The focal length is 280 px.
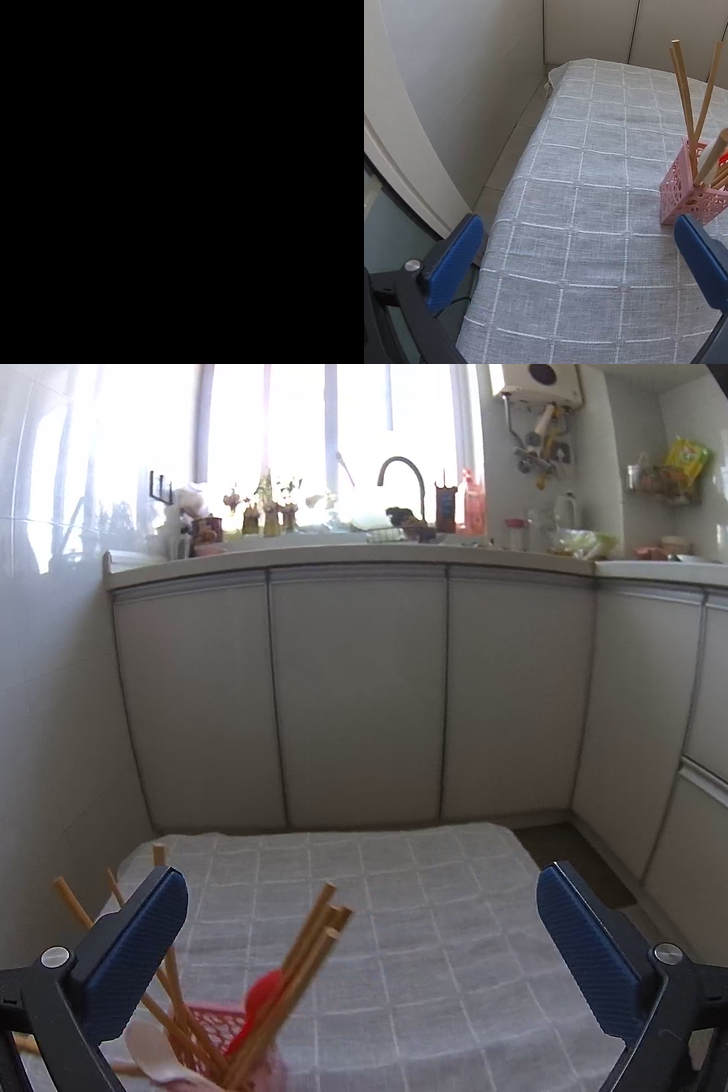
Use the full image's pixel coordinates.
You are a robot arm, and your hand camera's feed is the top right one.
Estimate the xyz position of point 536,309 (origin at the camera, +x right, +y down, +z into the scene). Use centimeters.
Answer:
(-1.5, 14.2, 22.9)

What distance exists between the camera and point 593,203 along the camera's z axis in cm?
29.7

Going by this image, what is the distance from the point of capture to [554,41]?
0.85 m

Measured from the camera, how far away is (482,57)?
499mm

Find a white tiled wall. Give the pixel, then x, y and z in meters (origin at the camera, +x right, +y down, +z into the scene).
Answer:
(458, 48), at (-0.193, -0.269, 0.399)

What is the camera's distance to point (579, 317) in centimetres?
22.0

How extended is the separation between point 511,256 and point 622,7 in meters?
0.89

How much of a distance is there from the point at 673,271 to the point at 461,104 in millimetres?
511

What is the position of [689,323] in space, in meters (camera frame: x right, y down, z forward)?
(0.159, 0.178, 0.197)

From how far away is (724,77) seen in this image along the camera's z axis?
0.72 metres

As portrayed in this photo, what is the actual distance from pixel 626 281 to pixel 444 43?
486mm

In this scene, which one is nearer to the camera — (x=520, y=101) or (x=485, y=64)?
(x=485, y=64)

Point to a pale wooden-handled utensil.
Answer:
(713, 157)

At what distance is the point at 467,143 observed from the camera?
55.1cm

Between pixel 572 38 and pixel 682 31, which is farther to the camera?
pixel 572 38

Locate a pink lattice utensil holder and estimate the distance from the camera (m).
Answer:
[696, 194], 0.200 m

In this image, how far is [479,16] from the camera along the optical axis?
416mm

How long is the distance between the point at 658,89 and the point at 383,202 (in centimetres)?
54.8

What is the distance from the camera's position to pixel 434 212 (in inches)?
11.03

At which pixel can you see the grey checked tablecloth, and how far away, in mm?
(588, 195), 305 mm
